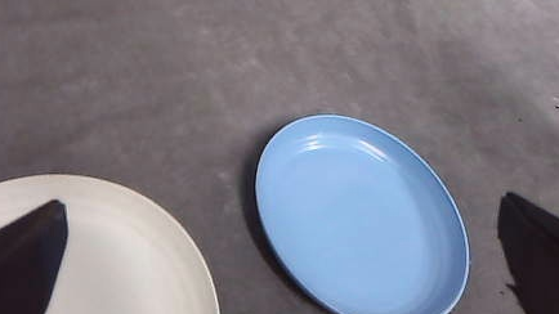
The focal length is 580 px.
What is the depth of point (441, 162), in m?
0.621
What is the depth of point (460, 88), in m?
0.730
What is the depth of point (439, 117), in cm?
67.2
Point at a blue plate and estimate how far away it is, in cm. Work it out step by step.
Location: (362, 223)
Endpoints: (274, 135), (448, 309)
Apparent size = √((448 - 274)² + (309 - 135)²) = 246 px
True size ≈ 19.8 cm
Distance = focal length × true size / apparent size = 580 × 19.8 / 246 = 46.7 cm
